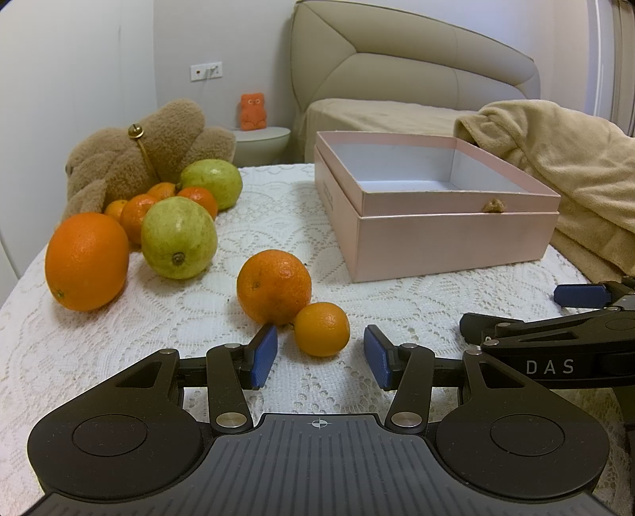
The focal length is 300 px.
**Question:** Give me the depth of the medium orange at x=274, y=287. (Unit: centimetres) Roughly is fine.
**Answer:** 16 cm.

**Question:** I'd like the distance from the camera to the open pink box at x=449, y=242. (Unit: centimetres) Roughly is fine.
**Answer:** 20 cm.

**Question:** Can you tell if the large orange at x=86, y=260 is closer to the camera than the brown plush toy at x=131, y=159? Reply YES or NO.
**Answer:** YES.

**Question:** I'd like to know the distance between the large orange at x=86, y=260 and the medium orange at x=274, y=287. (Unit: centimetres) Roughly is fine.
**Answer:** 13 cm.

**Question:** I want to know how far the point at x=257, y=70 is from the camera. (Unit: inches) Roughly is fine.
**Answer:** 51 in.

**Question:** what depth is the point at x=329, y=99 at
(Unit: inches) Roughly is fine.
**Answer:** 48 in.

